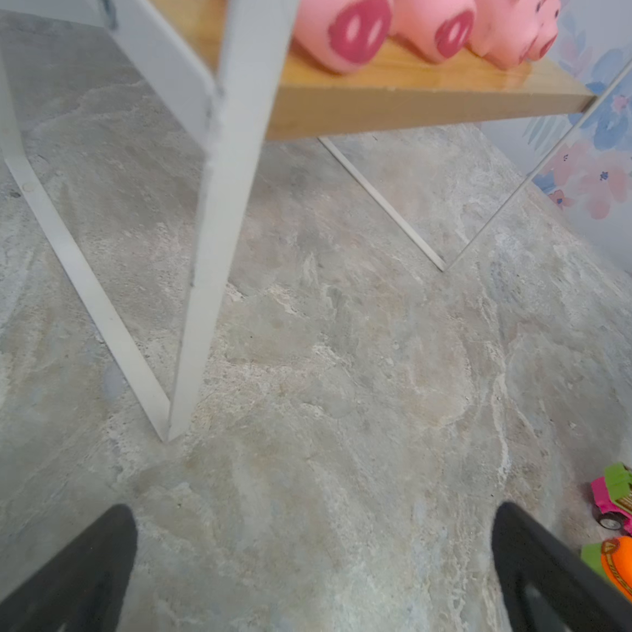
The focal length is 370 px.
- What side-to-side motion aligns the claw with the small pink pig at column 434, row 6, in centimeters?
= 3.7 to the right
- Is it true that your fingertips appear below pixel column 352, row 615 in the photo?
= no
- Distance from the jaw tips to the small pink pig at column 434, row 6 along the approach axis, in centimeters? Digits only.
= 7.1
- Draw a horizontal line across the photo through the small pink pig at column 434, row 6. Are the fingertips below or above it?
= below
